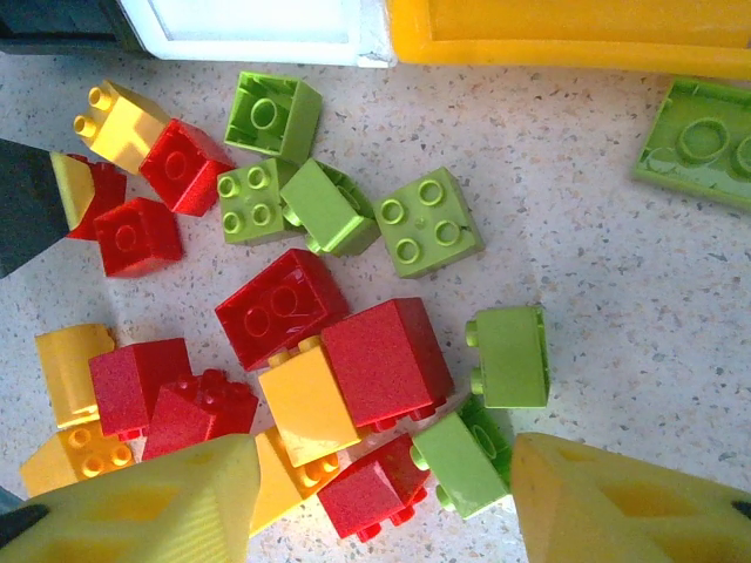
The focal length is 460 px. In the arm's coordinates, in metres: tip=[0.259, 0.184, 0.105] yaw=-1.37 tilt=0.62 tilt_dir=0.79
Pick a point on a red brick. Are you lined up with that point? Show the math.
Red brick: pixel (370, 493)
Spot straight below the gripper: (473, 383)
Offset right in the picture ≈ -0.032 m
Offset up in the picture ≈ -0.036 m
Picture right, in the arm's axes = (cos(yaw), sin(yaw)) = (cos(-1.37), sin(-1.37)) = (0.199, -0.980)
Picture up, in the arm's axes = (-sin(yaw), cos(yaw)) = (0.980, 0.199)
Move = offset right * picture right + offset up * picture up = -0.032 * (0.199, -0.980) + (-0.036) * (0.980, 0.199) = (-0.042, 0.024) m
Target = tip + move = (0.259, 0.184) + (-0.042, 0.024) = (0.217, 0.208) m
Length of the move = sqrt((-0.042)^2 + 0.024^2) = 0.048 m
Lined up (within 0.02 m)? 0.048 >= 0.02, so no
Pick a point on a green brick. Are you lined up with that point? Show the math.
Green brick: pixel (464, 462)
Spot straight below the gripper: (473, 383)
Offset right in the picture ≈ 0.002 m
Offset up in the picture ≈ -0.021 m
Picture right, in the arm's axes = (cos(yaw), sin(yaw)) = (cos(-1.37), sin(-1.37)) = (0.199, -0.980)
Picture up, in the arm's axes = (-sin(yaw), cos(yaw)) = (0.980, 0.199)
Move = offset right * picture right + offset up * picture up = 0.002 * (0.199, -0.980) + (-0.021) * (0.980, 0.199) = (-0.020, -0.006) m
Target = tip + move = (0.259, 0.184) + (-0.020, -0.006) = (0.239, 0.178) m
Length of the move = sqrt((-0.020)^2 + (-0.006)^2) = 0.021 m
Lined up (within 0.02 m)? 0.021 >= 0.02, so no
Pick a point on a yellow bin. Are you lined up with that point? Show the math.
Yellow bin: pixel (565, 46)
Spot straight below the gripper: (473, 383)
Offset right in the picture ≈ 0.037 m
Offset up in the picture ≈ 0.109 m
Picture right, in the arm's axes = (cos(yaw), sin(yaw)) = (cos(-1.37), sin(-1.37)) = (0.199, -0.980)
Picture up, in the arm's axes = (-sin(yaw), cos(yaw)) = (0.980, 0.199)
Move = offset right * picture right + offset up * picture up = 0.037 * (0.199, -0.980) + 0.109 * (0.980, 0.199) = (0.114, -0.015) m
Target = tip + move = (0.259, 0.184) + (0.114, -0.015) = (0.373, 0.169) m
Length of the move = sqrt(0.114^2 + (-0.015)^2) = 0.115 m
Lined up (within 0.02 m)? 0.115 >= 0.02, so no
